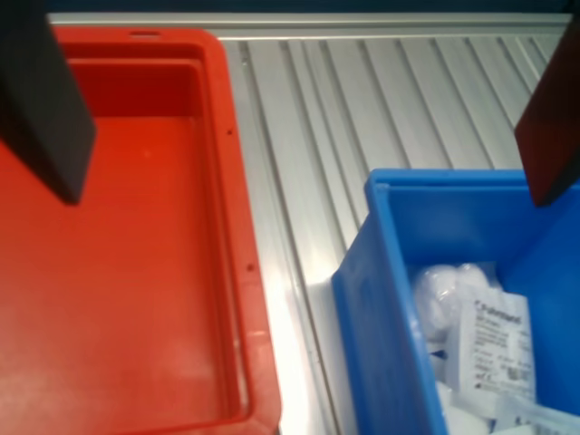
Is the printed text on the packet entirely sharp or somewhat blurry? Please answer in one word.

Blurry

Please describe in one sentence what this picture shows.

Viewed between two dark gripper fingers, an apparently empty red bin and a blue bin holding white packaged items rest on a ridged metallic surface.

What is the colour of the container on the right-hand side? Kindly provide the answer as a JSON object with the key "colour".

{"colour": "blue"}

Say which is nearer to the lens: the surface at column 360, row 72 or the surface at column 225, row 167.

The nearer one is the surface at column 225, row 167.

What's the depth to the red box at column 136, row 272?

It's roughly 39.4 cm from the lens.

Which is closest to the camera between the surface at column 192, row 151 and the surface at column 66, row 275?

The surface at column 66, row 275 is closer to the camera.

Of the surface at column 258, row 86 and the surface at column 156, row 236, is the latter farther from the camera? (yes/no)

no

